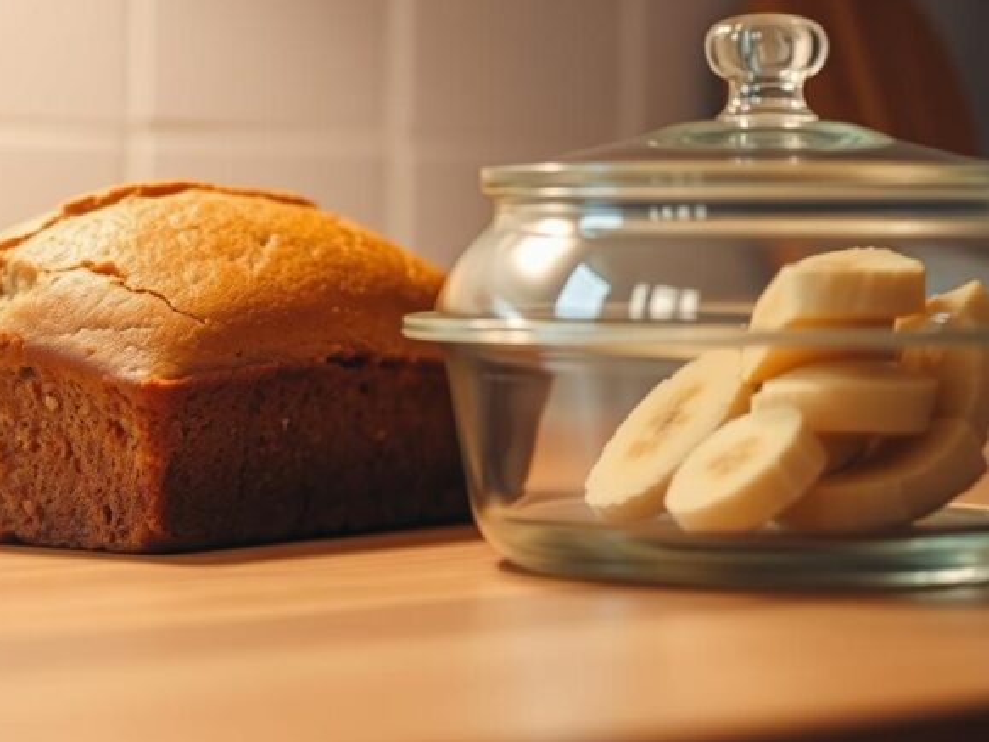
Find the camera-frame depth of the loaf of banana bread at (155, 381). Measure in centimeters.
Looks like 89.3 cm.
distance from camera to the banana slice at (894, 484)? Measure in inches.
The banana slice at (894, 484) sits about 31.8 in away.
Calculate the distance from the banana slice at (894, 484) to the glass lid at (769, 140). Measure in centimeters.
Straight line: 9.4 cm.
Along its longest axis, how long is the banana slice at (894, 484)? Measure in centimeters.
4.9 cm or so.
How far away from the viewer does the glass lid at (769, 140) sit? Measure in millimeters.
The camera is 851 mm from the glass lid at (769, 140).
